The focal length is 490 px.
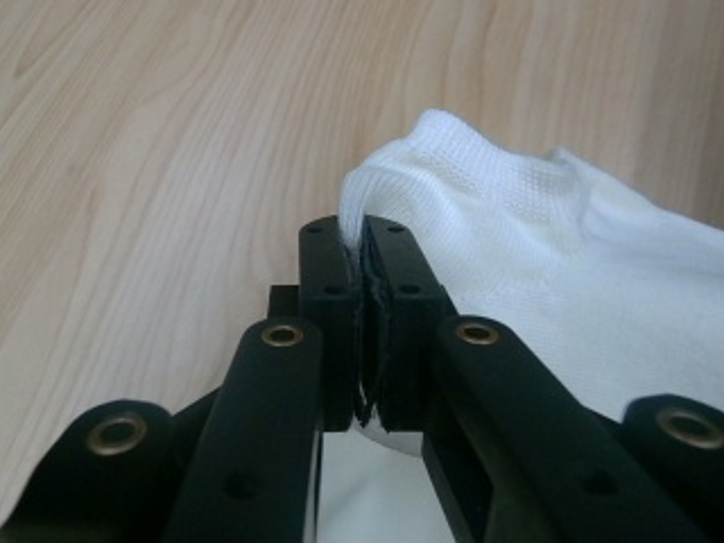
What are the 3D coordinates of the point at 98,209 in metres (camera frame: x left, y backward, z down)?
(0.102, -0.181, -0.024)

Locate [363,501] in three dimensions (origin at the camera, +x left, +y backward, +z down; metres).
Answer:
(0.000, -0.150, 0.070)

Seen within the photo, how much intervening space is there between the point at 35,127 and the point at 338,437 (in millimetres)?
176

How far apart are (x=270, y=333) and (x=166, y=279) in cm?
11.5

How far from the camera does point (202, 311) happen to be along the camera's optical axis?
16.9 centimetres

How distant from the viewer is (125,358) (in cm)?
16.2

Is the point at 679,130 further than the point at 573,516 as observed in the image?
Yes

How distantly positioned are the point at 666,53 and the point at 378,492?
210mm

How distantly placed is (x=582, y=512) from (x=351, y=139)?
168 mm

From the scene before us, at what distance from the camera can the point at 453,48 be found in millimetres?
213

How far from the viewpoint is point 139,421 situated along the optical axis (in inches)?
2.29

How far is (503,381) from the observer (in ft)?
0.21

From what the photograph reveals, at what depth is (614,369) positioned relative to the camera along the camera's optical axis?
144 mm

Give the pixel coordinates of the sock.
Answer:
(564, 250)

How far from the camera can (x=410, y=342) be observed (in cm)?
8.1

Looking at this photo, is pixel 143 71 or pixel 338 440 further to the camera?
pixel 143 71

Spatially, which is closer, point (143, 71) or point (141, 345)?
point (141, 345)

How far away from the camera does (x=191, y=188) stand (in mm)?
186
